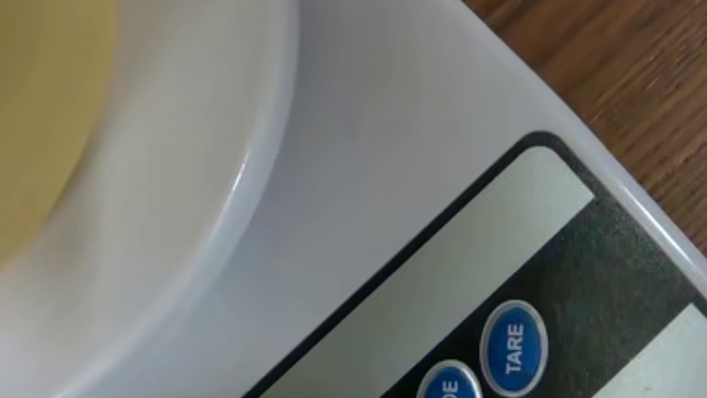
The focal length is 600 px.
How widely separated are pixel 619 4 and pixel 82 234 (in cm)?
11.0

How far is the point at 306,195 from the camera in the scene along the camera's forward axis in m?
0.099

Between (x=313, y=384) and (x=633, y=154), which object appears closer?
(x=313, y=384)

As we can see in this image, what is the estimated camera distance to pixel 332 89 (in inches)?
4.02

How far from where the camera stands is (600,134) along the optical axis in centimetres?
12.0

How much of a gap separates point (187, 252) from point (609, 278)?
0.067 meters

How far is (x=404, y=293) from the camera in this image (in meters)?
0.097

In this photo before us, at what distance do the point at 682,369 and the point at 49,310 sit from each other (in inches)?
3.92

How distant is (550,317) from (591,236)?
0.049 ft

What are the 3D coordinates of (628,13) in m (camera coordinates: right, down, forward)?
(0.056, -0.038, 0.124)

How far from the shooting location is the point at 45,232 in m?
0.087

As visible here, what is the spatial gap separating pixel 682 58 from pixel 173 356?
0.112 m

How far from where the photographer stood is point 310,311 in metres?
0.097

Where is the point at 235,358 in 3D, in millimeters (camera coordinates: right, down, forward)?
(-19, 26, 97)

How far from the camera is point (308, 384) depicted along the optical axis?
0.315ft

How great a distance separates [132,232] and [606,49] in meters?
0.097

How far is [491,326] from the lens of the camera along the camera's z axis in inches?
3.78

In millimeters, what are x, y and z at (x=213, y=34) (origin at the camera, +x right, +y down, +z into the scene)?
(-21, -24, 91)

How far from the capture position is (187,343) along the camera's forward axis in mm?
97

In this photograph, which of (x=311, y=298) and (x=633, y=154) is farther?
(x=633, y=154)
